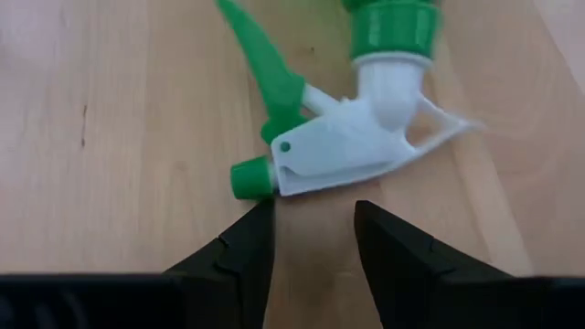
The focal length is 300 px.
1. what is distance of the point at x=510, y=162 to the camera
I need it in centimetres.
11.3 centimetres
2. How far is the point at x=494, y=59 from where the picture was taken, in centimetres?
12.9 centimetres
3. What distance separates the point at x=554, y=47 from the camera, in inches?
5.1 inches
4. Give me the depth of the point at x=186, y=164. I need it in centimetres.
11.8 centimetres
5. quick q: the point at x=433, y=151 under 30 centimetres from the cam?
Yes
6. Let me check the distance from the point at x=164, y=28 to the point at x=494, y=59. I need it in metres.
0.153 metres
